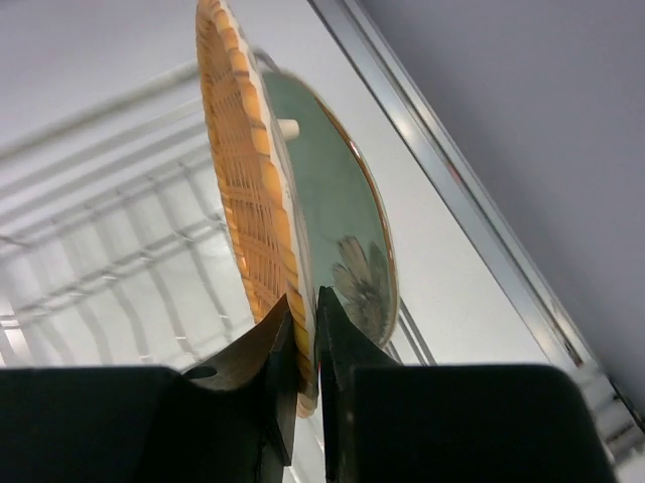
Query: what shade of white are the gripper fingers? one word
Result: Black
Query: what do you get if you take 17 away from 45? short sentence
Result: 45 minus 17 is 28.
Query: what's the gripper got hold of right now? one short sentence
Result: It is holding a plate with an orange woven pattern by its edge.
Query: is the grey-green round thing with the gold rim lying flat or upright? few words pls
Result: upright, on its edge
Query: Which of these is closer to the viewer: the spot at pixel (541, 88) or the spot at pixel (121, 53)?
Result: the spot at pixel (541, 88)
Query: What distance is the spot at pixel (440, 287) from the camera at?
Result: about 0.391 m
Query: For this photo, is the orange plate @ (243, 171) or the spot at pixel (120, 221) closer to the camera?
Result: the orange plate @ (243, 171)
